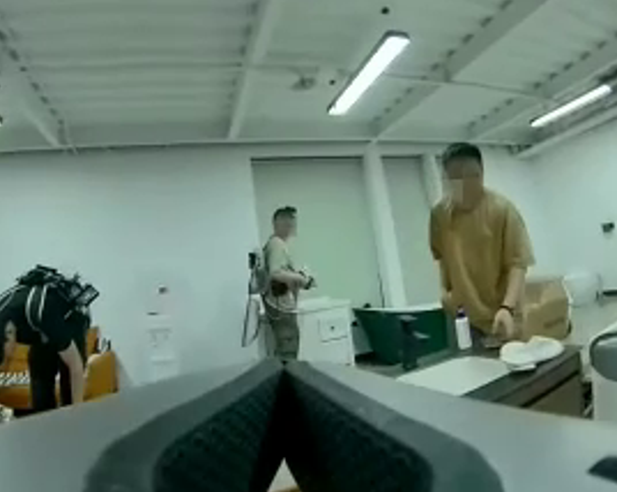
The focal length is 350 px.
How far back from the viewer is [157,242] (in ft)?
11.085

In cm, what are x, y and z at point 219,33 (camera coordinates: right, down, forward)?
(-61.9, -151.4, 213.5)

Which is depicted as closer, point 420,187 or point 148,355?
point 148,355

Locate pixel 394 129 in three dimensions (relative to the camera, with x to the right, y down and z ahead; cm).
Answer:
(115.3, -150.2, 434.7)

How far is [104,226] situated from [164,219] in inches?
24.71

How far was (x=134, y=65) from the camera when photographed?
230.3 cm

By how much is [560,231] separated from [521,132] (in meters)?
1.683

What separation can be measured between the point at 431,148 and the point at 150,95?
148.13 inches

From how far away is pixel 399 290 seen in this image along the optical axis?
427.7 cm

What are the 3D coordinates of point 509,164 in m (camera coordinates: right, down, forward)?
(3.268, -1.233, 5.146)

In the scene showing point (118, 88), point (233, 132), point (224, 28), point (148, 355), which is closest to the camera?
point (224, 28)

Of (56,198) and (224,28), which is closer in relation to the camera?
(224,28)

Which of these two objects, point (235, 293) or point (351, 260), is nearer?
point (235, 293)

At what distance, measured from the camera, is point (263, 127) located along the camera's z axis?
146.52 inches

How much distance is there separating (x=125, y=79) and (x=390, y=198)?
3.433 metres

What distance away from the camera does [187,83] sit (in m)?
2.712

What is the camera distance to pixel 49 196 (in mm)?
3014

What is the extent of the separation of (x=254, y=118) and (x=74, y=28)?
211.4 cm

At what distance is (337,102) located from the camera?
9.295ft

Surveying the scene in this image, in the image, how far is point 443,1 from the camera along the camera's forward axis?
2062mm

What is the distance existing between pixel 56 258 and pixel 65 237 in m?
0.231

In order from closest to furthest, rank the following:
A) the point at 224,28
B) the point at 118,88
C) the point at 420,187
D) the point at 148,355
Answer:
the point at 224,28, the point at 118,88, the point at 148,355, the point at 420,187

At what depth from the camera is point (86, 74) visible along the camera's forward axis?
2266 millimetres
